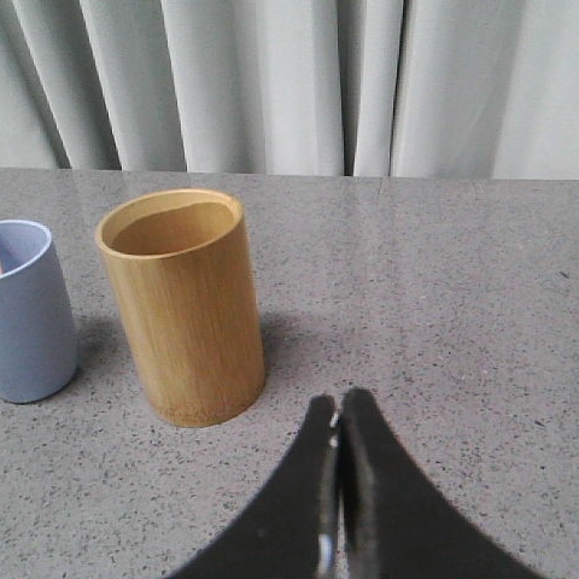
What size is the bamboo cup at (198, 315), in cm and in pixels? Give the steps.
Physical size ≈ 14.6 cm
Endpoints: (159, 192), (230, 416)
Size in pixels = √((230 - 159)² + (416 - 192)²) = 235 px
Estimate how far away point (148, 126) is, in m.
0.710
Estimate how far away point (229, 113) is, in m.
0.687
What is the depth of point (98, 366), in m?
0.427
